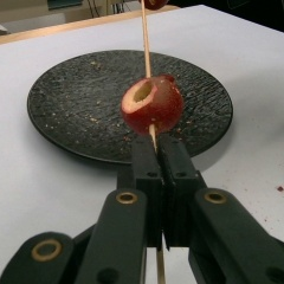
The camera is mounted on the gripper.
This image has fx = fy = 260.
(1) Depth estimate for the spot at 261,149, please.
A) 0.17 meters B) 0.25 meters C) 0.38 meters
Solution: B
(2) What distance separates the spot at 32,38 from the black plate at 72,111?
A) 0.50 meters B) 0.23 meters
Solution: B
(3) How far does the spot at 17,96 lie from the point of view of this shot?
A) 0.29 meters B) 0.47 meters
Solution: A
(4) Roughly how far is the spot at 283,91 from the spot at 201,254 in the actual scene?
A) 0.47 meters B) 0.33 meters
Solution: B
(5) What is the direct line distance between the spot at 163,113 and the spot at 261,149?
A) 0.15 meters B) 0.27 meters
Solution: A
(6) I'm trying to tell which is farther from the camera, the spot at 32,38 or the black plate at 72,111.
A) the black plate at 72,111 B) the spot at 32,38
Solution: B
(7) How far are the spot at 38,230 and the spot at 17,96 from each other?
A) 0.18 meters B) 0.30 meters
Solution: A
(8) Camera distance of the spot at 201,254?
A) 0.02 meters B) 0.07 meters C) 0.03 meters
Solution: B
